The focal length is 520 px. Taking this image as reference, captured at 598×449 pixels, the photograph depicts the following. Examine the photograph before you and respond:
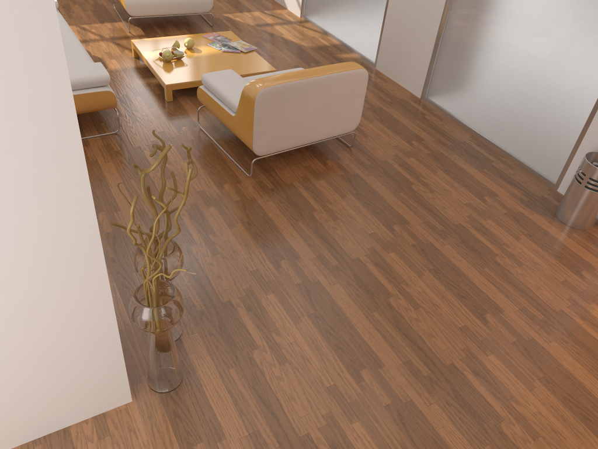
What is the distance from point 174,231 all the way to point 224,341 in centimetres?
85

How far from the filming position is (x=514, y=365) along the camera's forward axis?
2493mm

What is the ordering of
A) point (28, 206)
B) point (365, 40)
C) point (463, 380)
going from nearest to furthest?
point (28, 206) < point (463, 380) < point (365, 40)

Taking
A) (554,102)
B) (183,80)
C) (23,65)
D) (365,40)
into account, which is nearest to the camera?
(23,65)

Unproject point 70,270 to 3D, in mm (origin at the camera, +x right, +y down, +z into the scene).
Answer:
(-710, 142, 1609)

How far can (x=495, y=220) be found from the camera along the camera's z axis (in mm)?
3393

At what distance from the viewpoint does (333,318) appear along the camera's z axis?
8.58 feet

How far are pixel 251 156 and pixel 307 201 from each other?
622 mm

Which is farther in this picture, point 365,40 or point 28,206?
point 365,40

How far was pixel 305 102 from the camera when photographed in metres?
3.35

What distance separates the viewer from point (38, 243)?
150cm

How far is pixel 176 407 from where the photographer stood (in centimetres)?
216

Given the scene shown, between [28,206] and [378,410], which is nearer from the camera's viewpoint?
[28,206]

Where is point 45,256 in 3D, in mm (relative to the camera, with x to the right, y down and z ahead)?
(-752, 94, 1534)

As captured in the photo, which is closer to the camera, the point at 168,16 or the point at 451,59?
the point at 451,59

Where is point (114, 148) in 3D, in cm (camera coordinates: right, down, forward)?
(-129, -53, 363)

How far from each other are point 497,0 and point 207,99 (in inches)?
88.5

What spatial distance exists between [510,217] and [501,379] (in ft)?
4.41

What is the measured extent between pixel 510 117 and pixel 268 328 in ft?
8.66

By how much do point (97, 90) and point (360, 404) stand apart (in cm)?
268

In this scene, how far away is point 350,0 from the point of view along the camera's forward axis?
5310 mm

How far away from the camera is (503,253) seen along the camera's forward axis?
10.3ft

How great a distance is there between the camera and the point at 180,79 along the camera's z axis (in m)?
4.24
